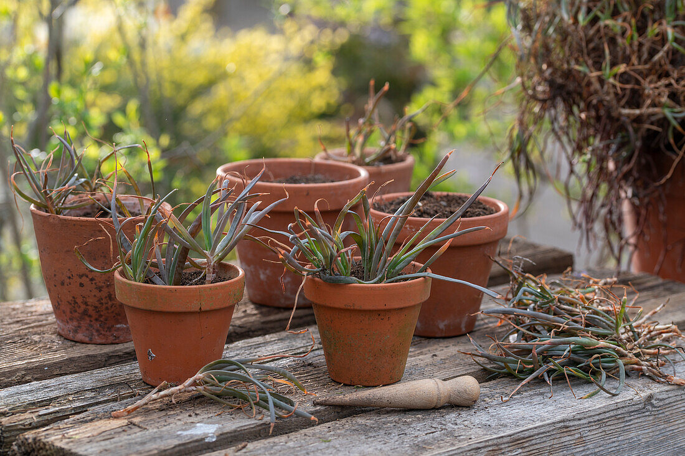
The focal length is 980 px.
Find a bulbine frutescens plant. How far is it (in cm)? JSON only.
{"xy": [370, 240], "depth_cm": 80.5}
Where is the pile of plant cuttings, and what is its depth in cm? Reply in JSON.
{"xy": [237, 389], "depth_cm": 78.8}
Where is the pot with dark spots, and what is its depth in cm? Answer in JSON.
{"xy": [79, 281], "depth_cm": 88.0}
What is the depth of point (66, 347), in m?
0.887
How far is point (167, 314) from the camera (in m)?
0.783
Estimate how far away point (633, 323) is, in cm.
86.4
